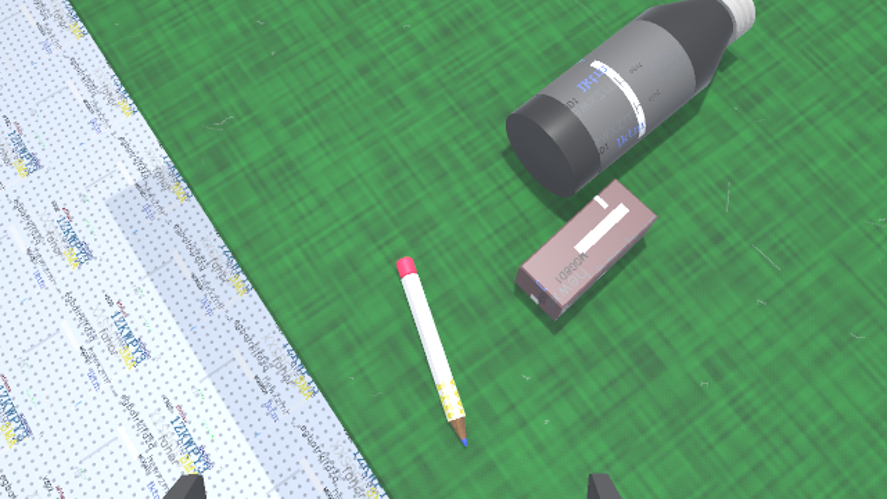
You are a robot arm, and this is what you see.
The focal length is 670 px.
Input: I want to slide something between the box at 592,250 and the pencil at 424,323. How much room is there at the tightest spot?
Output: 0.04 m
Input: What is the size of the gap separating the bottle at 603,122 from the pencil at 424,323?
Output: 0.07 m
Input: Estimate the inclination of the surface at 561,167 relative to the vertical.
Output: 1 degree
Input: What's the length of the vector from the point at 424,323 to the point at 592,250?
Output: 0.08 m
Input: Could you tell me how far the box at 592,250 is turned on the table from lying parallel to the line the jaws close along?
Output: 43 degrees
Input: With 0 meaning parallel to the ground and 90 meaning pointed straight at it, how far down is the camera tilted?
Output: 72 degrees
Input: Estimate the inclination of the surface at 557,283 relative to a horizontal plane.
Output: 0 degrees
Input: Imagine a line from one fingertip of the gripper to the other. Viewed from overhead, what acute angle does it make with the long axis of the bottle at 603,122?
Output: 40 degrees
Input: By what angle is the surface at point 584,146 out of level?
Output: 38 degrees
